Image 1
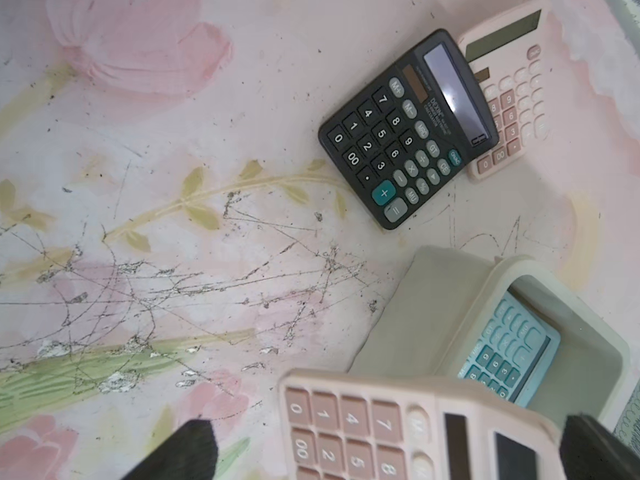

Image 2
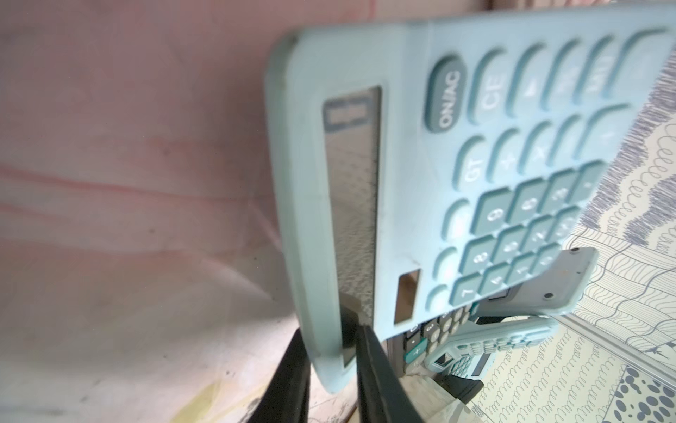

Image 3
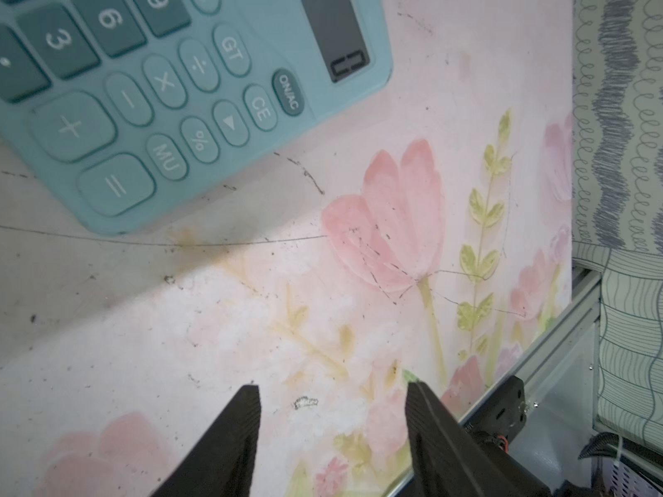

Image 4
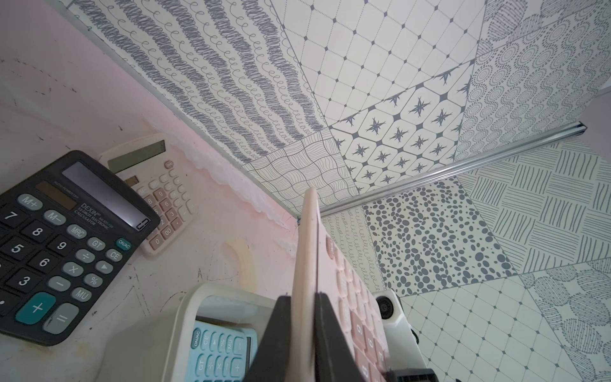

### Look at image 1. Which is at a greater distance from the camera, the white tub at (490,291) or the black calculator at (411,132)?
the black calculator

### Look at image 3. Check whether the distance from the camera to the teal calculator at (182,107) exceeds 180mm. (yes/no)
no

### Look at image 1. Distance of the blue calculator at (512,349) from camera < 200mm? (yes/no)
no

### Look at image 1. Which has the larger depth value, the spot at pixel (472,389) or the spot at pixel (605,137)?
the spot at pixel (605,137)

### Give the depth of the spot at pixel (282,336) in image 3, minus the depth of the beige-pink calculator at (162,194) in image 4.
-160mm

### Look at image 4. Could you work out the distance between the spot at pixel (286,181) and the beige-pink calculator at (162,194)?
424mm

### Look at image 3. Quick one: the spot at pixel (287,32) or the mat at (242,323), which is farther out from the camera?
the mat at (242,323)

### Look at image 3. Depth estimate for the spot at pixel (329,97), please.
130mm

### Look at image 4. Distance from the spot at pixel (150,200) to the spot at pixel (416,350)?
371mm

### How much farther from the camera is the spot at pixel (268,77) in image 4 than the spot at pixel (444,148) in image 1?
93mm

